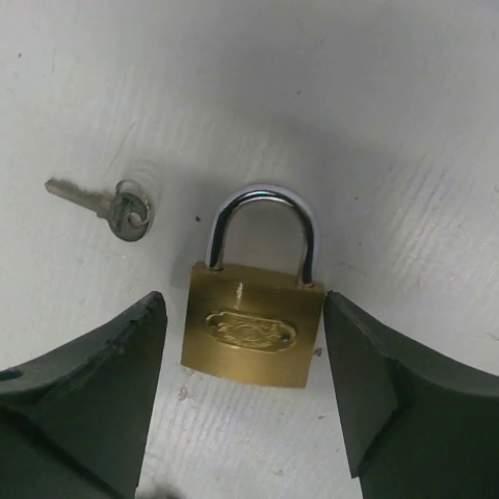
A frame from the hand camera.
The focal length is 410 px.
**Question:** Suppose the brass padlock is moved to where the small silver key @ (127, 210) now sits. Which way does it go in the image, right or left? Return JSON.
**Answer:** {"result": "left"}

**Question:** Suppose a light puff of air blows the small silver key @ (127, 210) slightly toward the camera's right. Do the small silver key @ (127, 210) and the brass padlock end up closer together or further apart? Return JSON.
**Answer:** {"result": "closer together"}

